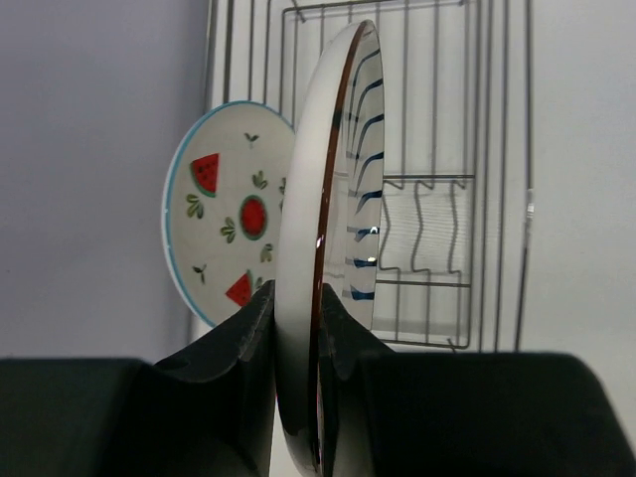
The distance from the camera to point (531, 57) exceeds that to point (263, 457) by 0.300 metres.
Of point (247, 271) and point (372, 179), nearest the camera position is point (372, 179).
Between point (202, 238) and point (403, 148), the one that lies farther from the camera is point (403, 148).
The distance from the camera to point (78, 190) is 0.341 metres.
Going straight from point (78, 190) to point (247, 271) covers 0.168 metres.
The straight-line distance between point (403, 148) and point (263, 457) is 0.379 metres.
